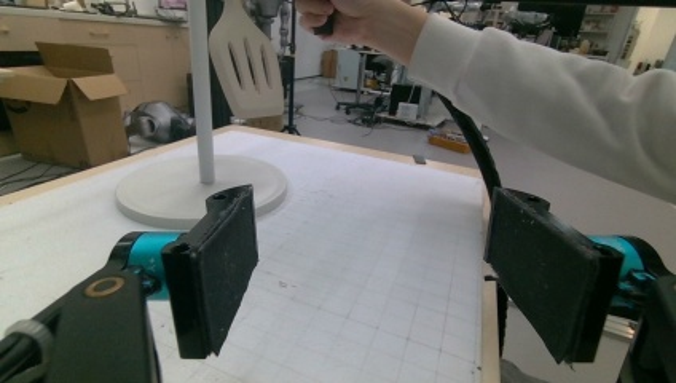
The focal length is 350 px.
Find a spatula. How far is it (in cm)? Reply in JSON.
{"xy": [247, 59], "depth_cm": 32.8}
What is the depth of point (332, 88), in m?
5.130
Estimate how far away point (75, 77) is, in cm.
197.6
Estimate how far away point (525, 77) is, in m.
0.343
